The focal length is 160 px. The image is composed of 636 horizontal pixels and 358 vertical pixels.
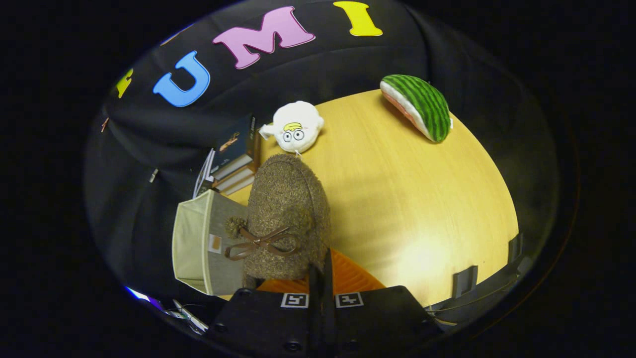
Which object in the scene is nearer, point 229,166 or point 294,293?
point 294,293

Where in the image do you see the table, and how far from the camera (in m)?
[407, 199], 0.303 m

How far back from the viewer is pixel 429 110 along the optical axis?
0.868ft

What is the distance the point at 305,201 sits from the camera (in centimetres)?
12.7

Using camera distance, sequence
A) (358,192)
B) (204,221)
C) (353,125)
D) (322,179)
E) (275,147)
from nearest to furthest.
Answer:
(204,221), (358,192), (322,179), (353,125), (275,147)

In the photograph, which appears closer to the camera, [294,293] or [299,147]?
[294,293]

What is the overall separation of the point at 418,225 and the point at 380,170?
16.6cm

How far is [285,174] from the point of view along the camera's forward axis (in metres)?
0.138

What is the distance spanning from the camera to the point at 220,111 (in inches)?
24.04

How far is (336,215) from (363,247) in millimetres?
100

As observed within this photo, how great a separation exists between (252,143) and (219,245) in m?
0.357

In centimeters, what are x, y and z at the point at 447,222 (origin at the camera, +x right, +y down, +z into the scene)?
(24.3, 8.2, 24.2)

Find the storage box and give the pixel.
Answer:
(199,243)

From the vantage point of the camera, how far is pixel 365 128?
44.9 centimetres

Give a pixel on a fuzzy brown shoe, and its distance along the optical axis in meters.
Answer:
[288,214], 0.117 meters

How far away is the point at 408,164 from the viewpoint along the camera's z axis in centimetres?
33.9

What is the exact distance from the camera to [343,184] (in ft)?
1.257

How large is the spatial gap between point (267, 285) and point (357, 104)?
0.639 metres

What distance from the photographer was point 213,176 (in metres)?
0.438

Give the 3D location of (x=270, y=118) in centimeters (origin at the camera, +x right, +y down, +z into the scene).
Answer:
(-26.7, -38.8, 73.1)
